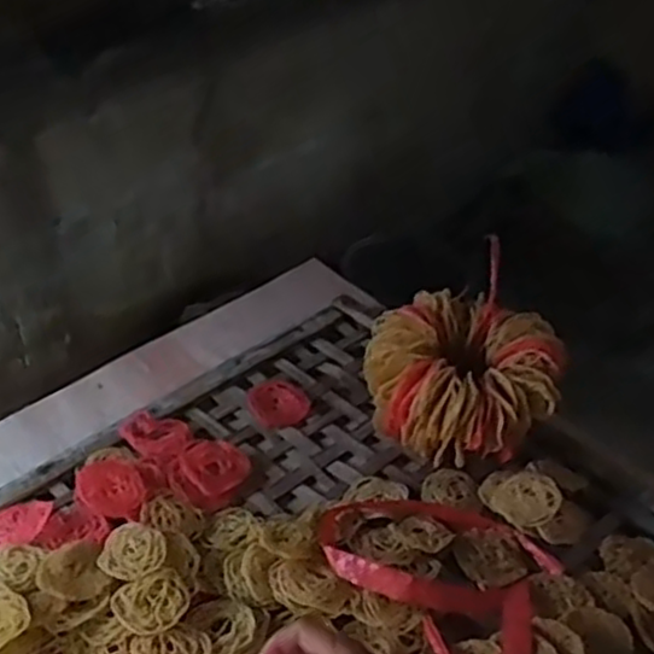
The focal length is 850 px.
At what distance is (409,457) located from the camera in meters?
0.885

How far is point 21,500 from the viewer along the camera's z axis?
80.6 centimetres

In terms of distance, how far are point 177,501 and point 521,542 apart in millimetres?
335

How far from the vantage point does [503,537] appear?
2.623 feet

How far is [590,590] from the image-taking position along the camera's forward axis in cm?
74.7

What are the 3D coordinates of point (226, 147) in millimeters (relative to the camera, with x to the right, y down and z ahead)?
(-192, -329, 1670)

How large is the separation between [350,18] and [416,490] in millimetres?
1276

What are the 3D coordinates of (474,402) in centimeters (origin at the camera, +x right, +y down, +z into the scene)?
(13.8, 7.3, 79.6)

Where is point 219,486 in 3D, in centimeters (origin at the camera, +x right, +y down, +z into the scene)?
(-10.9, 16.2, 83.2)

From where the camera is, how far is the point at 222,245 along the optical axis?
1736 millimetres

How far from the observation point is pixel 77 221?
4.853 feet

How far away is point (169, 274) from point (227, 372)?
74.2 cm

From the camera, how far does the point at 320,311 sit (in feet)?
3.493

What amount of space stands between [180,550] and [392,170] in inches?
58.44

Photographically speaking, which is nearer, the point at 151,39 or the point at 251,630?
the point at 251,630

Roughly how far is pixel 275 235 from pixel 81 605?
4.033ft

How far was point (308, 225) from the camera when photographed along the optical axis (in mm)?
1929

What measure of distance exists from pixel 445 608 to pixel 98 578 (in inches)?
12.10

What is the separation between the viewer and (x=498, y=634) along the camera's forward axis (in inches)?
27.43

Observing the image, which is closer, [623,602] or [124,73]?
[623,602]

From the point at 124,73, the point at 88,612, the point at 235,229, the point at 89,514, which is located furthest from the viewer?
the point at 235,229

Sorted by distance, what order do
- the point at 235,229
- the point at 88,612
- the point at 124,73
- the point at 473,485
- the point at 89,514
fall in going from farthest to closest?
the point at 235,229 > the point at 124,73 > the point at 473,485 > the point at 89,514 > the point at 88,612

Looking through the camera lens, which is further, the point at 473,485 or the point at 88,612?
the point at 473,485
